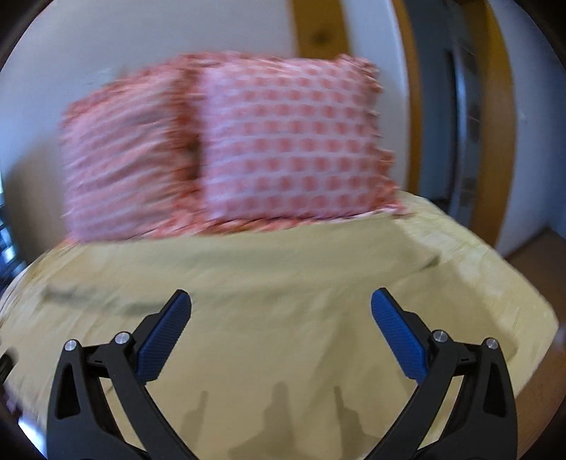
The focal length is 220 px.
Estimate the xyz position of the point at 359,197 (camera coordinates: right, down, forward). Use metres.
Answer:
(0.154, -0.066, 0.414)

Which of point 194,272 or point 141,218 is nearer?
point 194,272

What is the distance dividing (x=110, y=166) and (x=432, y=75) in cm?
292.6

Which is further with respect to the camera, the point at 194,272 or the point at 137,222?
the point at 137,222

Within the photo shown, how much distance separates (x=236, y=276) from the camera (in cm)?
29.7

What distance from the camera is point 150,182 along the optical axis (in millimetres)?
419

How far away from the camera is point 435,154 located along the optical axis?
2098mm

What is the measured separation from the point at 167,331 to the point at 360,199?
0.41m

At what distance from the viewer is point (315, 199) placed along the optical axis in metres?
0.41

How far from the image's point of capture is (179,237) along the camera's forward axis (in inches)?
15.85

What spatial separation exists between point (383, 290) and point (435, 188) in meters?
3.02

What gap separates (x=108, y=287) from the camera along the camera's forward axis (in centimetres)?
25.0

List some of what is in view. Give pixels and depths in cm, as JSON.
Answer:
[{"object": "pants", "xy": [283, 283], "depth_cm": 27.8}]

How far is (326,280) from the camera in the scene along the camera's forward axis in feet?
0.90

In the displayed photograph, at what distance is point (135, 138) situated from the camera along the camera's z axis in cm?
39.3

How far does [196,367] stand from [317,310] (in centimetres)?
14.5

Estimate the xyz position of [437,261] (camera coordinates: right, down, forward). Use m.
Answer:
(0.240, 0.047, 0.272)

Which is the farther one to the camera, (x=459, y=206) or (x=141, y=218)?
(x=459, y=206)
